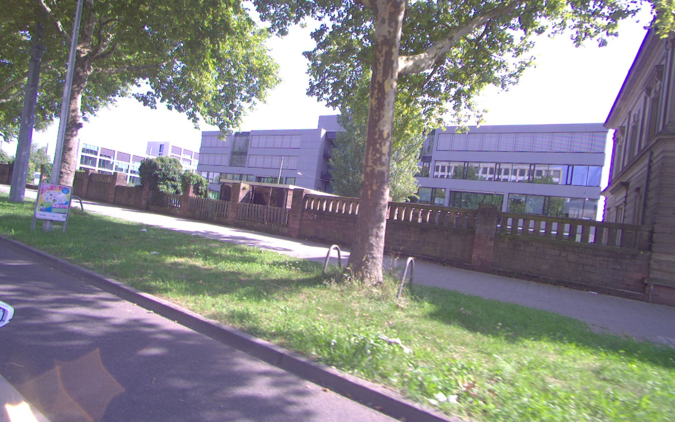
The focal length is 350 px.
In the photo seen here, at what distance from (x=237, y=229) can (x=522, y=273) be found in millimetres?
14048

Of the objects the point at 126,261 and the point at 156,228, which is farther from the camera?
the point at 156,228

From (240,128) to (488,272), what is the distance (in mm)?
14776

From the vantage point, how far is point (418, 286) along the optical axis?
8.38 metres

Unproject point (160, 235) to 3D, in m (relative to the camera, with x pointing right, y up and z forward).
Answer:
(-6.21, -0.48, 12.07)

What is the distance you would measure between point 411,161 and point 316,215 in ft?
61.4

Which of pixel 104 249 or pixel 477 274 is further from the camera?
pixel 477 274

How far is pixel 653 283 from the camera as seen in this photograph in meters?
11.0

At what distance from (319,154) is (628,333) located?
5594 cm

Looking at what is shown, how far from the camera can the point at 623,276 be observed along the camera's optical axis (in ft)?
37.6

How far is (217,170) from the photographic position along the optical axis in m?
72.8

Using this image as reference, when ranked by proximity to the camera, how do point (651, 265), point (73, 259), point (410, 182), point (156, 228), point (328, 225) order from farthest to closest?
point (410, 182) → point (328, 225) → point (156, 228) → point (651, 265) → point (73, 259)

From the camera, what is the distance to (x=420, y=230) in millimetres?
14960

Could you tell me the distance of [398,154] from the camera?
29.7m

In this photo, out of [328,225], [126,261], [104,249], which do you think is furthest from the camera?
[328,225]

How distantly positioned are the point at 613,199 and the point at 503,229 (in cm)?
1029

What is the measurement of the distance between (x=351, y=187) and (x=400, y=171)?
4.47 meters

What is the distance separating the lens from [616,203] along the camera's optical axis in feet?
57.5

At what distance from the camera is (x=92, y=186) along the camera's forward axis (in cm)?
2995

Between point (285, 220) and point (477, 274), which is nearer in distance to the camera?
point (477, 274)

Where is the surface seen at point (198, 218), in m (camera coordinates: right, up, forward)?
(-9.10, 0.10, 22.41)

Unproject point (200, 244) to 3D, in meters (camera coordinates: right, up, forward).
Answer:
(-4.40, -0.74, 10.99)

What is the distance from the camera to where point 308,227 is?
18025 millimetres
